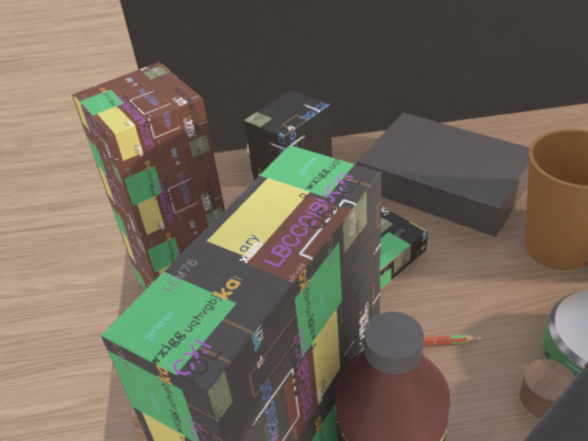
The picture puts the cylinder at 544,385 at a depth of 47 cm.
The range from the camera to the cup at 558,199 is 52 cm.
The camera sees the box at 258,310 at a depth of 28 cm.
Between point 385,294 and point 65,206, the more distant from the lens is point 65,206.
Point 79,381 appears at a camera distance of 146 cm.
